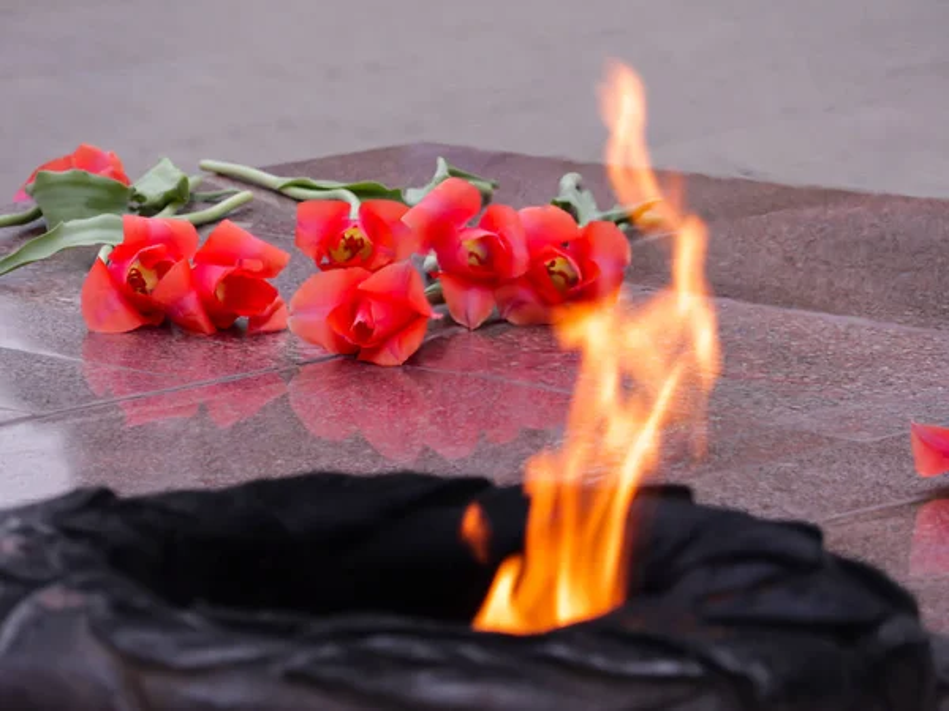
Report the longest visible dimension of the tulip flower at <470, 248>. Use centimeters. 7
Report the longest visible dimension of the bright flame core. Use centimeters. 27
